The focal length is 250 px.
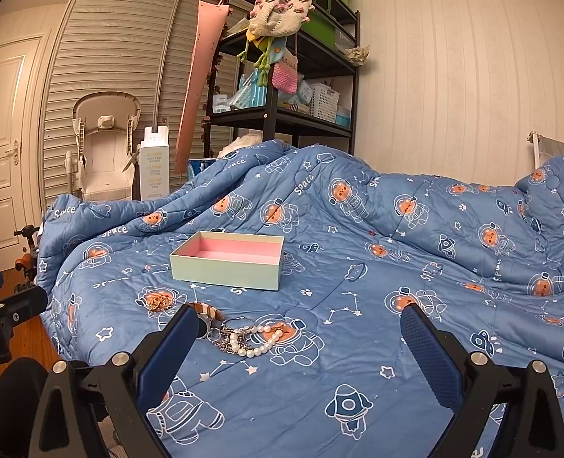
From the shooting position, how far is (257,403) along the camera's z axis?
20.2 centimetres

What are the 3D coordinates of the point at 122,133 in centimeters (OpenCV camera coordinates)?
(-105.6, -62.6, 132.1)

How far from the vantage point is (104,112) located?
3.828ft

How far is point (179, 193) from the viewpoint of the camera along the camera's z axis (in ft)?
2.419

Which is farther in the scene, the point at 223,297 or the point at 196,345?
the point at 223,297

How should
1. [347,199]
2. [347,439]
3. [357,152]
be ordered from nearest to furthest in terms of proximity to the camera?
[347,439] < [347,199] < [357,152]

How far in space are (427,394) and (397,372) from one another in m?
0.049

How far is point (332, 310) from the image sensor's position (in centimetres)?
38.1

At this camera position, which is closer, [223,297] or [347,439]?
[347,439]

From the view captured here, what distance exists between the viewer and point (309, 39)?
38.80 inches

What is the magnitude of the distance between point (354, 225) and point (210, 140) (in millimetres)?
1708

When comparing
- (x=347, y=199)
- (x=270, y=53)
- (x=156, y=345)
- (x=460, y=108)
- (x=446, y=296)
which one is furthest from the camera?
(x=460, y=108)

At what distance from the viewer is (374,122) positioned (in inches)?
56.43

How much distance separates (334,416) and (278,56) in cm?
108.6

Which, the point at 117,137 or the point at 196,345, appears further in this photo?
the point at 117,137

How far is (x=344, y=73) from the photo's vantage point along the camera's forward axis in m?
1.406

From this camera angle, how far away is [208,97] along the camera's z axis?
118.8 cm

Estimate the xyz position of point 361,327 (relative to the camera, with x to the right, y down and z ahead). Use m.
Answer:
(0.114, 0.144, 0.333)

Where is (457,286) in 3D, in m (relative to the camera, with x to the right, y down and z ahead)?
(0.341, 0.113, 0.394)

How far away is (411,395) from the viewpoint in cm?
20.2

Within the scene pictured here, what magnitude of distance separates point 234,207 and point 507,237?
74.8cm

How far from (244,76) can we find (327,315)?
4.320 ft

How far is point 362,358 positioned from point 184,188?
2.333 ft
